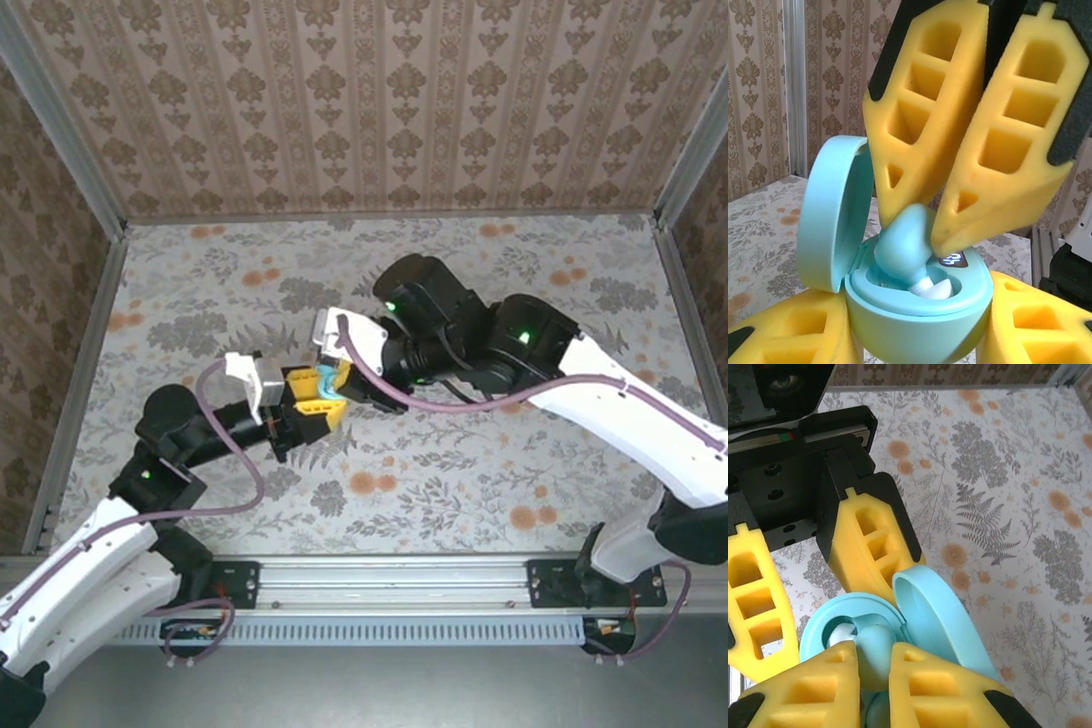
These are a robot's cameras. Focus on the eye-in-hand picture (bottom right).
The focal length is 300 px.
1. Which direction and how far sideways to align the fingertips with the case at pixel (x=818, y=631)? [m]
Estimate: 0.02 m to the left.
